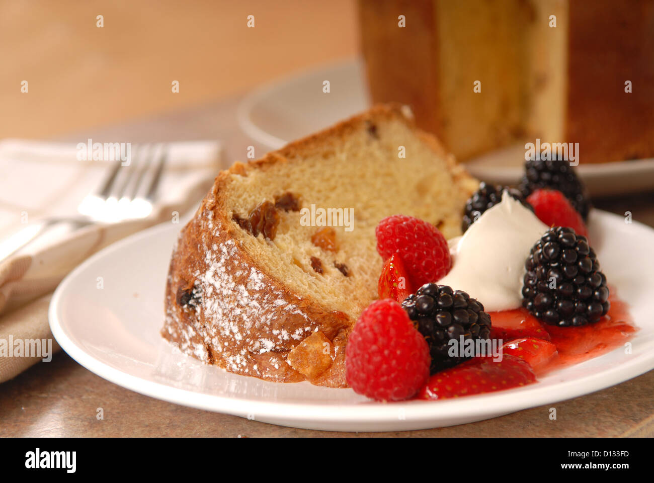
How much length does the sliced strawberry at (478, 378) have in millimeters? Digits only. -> 26
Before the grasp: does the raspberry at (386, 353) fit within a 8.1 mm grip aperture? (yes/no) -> no
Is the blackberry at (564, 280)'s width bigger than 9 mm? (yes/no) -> yes
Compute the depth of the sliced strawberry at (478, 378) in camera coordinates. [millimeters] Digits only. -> 235
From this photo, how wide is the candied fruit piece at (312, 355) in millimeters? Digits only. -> 11
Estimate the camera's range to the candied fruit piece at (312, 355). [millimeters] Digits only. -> 254
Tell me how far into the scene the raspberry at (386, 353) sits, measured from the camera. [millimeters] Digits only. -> 233
